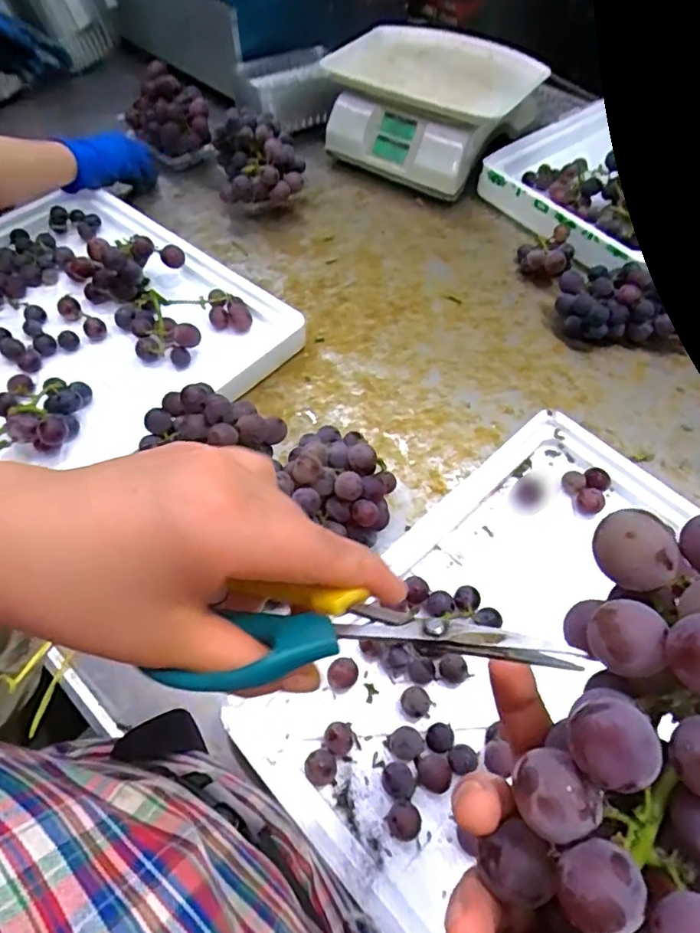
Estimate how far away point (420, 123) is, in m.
0.791
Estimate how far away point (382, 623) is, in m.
0.178
